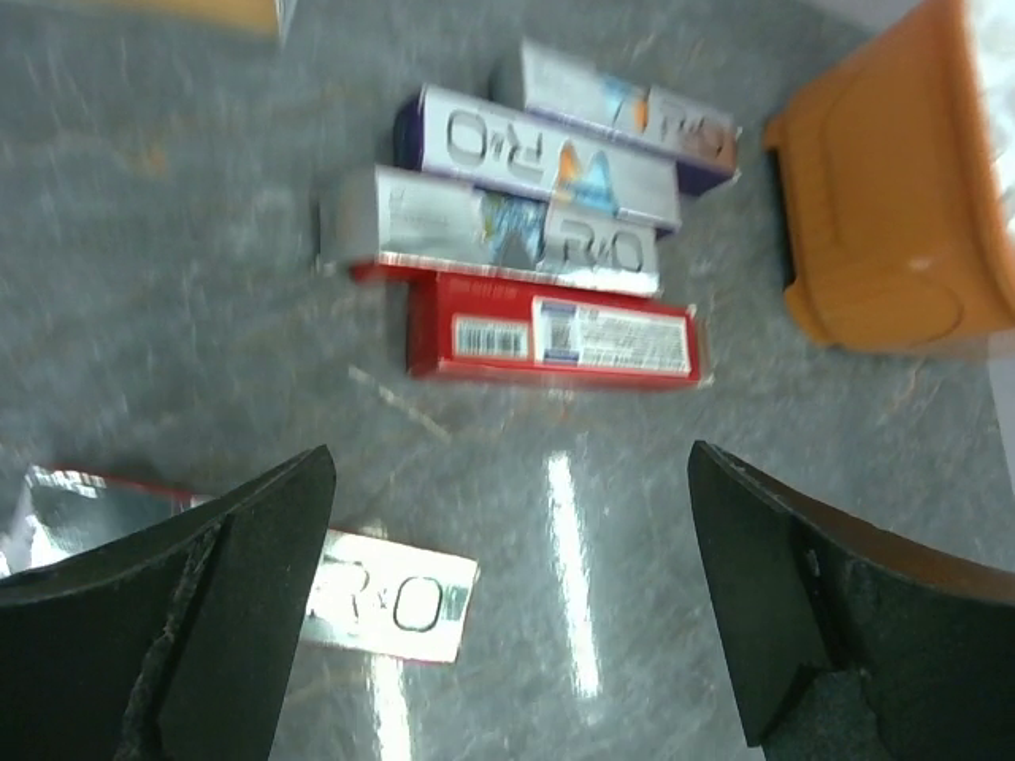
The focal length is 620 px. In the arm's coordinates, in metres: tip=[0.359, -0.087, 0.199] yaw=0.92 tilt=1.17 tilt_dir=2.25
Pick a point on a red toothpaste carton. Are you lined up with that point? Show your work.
Red toothpaste carton: pixel (478, 328)
Where the gripper would land, going straight down: (324, 494)
Error right in the image ≈ 0.064 m
Error up in the image ≈ 0.085 m
Image right, in the arm's axes = (cos(yaw), sin(yaw)) = (cos(0.92), sin(0.92)) = (0.606, 0.796)
Image up, in the arm's axes = (-sin(yaw), cos(yaw)) = (-0.796, 0.606)
Move = error right * image right + error up * image up = 0.064 * (0.606, 0.796) + 0.085 * (-0.796, 0.606) = (-0.029, 0.102) m
Goal = tip + move = (0.359, -0.087) + (-0.029, 0.102) = (0.330, 0.015) m
Length of the move = sqrt((-0.029)^2 + 0.102^2) = 0.106 m
Lined up (within 0.02 m)? 0.106 >= 0.02, so no
